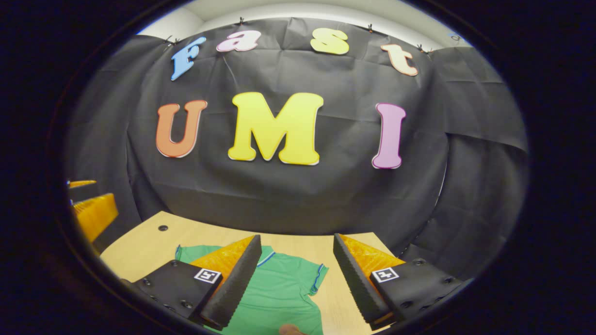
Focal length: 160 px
Say the depth of pixel <161, 157>.
Options: 26 centimetres | 54 centimetres

54 centimetres

please estimate depth for pixel <261, 215>
Options: 62 centimetres | 136 centimetres | 298 centimetres | 29 centimetres

62 centimetres

How far does pixel <218, 193> lie from the point of view of this shot?
Options: 111 centimetres | 32 centimetres | 59 centimetres | 209 centimetres

59 centimetres

Please report the distance between the lens and pixel <296, 52>.
Options: 56 centimetres | 109 centimetres

56 centimetres

